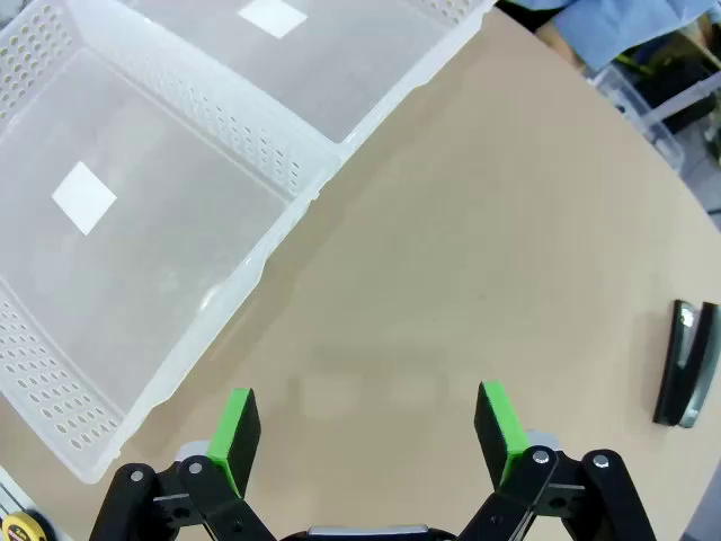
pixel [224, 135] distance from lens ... 24.9cm
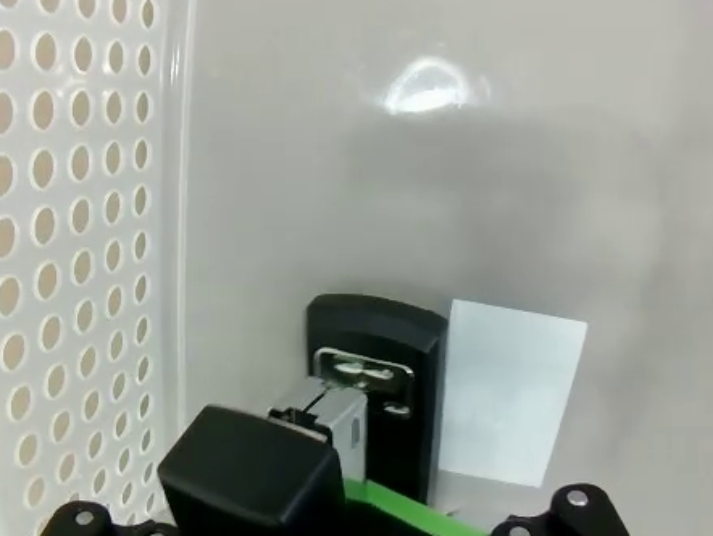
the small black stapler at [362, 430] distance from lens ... 12.6cm
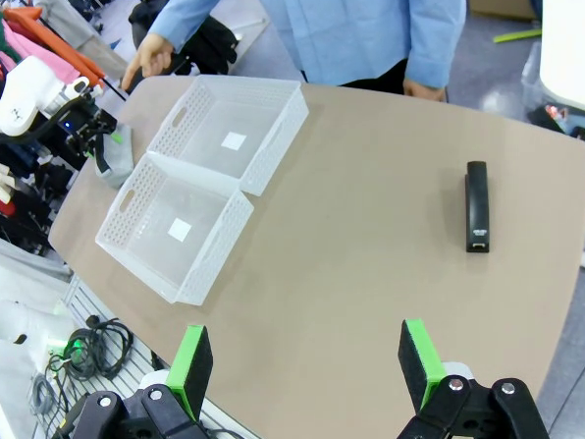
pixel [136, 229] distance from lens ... 71.3cm
